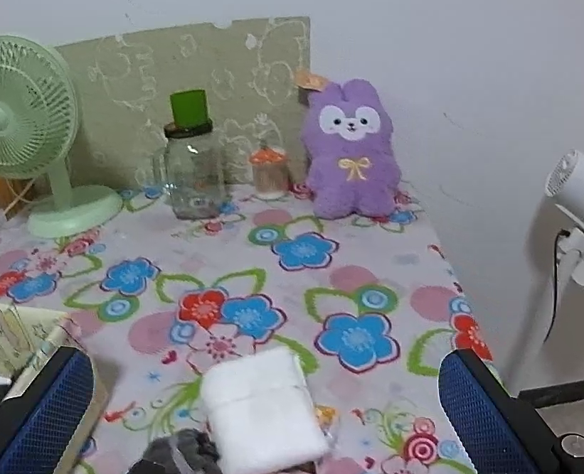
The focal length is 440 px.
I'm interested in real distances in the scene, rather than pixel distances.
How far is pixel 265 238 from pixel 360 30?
36.5 centimetres

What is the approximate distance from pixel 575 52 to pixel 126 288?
2.710 feet

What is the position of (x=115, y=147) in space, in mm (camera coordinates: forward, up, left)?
(739, 163, 319)

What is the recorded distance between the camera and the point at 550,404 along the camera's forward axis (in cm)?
107.2

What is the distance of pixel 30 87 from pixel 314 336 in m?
0.46

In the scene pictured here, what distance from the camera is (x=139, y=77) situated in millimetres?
679

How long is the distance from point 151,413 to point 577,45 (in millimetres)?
857

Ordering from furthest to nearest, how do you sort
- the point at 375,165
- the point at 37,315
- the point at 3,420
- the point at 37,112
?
the point at 375,165, the point at 37,112, the point at 37,315, the point at 3,420

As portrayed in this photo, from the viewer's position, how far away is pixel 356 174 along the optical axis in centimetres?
60.2

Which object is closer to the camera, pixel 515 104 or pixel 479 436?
pixel 479 436

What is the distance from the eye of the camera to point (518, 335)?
928 millimetres

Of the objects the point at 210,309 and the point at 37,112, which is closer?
the point at 210,309

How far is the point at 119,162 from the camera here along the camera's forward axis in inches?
29.65

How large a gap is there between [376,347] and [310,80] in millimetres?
444

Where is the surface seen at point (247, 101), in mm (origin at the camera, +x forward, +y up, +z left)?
(700, 223, 71)

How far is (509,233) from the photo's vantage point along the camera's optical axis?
801mm

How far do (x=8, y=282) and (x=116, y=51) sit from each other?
419mm

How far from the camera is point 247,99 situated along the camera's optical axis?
697 mm

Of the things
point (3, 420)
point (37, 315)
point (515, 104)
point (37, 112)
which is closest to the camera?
point (3, 420)

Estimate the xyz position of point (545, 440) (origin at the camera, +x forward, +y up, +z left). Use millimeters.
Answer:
(71, -41, -52)

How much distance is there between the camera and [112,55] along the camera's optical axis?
0.66 meters

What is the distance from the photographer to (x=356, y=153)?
60.7 centimetres

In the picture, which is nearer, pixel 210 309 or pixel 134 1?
pixel 210 309
